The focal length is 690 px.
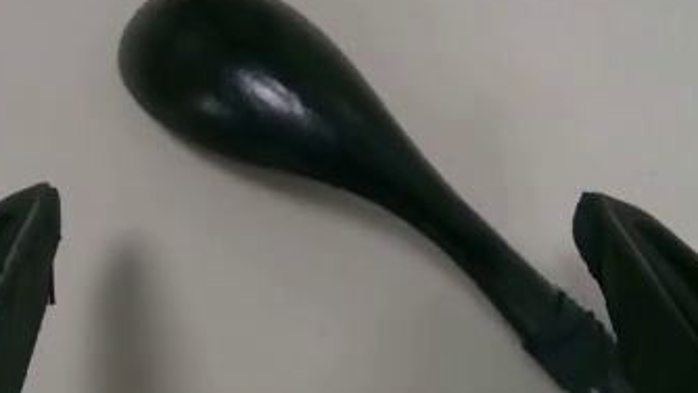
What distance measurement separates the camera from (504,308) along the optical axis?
159 mm

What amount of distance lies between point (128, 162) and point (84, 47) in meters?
0.031

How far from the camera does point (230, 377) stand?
0.480ft

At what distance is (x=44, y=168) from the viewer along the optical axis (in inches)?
5.85

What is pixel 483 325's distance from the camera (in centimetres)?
16.4

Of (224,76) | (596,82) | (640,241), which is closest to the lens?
(640,241)

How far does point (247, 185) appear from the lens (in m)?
0.159

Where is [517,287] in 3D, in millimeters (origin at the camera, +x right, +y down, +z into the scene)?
(37, 21, 157)

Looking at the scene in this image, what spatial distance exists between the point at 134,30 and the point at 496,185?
0.312ft

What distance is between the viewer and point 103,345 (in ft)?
0.465

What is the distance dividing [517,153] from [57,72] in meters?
0.116

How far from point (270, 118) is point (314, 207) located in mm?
27

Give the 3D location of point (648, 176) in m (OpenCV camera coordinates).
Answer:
(0.077, -0.005, 0.187)

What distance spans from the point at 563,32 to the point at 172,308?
12.8 cm

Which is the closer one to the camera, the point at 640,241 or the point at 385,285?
the point at 640,241

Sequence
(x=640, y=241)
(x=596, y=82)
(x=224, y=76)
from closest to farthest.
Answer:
1. (x=640, y=241)
2. (x=224, y=76)
3. (x=596, y=82)

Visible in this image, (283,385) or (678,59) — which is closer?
(283,385)

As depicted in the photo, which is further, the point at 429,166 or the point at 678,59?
the point at 678,59

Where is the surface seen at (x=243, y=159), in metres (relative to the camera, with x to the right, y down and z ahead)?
(-0.024, -0.008, 0.152)

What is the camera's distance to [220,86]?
144 mm

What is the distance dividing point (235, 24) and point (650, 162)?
115 mm

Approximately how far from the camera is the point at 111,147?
0.504 feet

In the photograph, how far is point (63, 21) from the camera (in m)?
0.159
